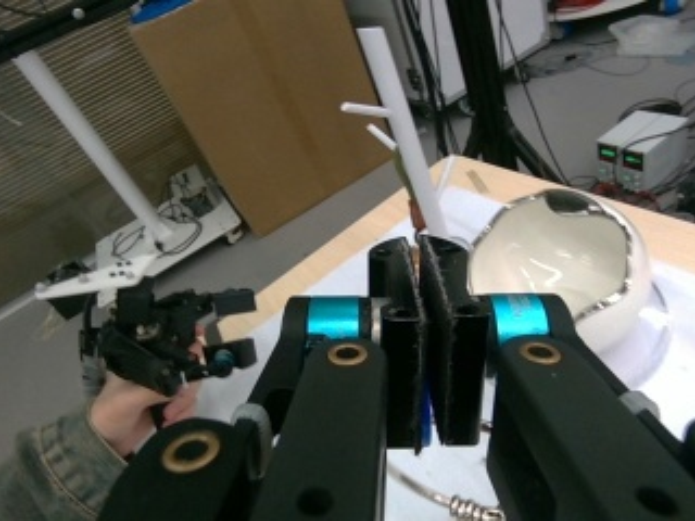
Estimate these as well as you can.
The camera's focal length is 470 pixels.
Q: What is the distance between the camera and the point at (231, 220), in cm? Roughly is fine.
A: 205
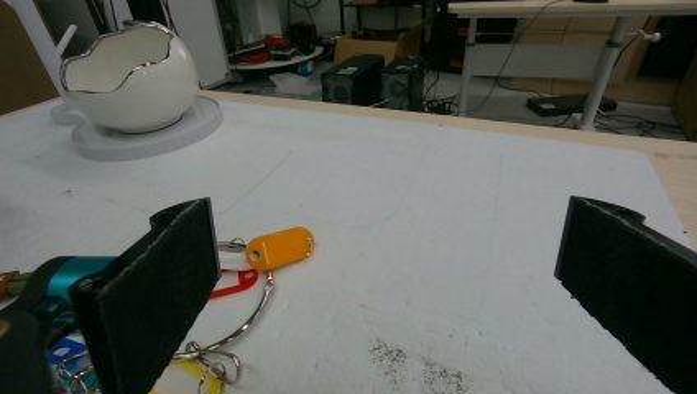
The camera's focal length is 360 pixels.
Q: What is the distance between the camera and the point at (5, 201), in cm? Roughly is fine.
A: 32
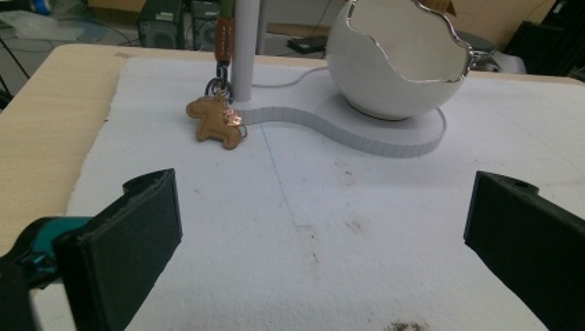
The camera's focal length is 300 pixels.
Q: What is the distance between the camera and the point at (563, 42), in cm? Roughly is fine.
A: 253
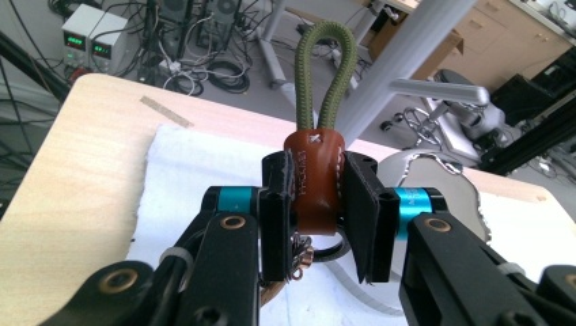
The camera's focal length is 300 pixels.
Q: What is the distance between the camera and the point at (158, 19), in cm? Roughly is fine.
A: 126
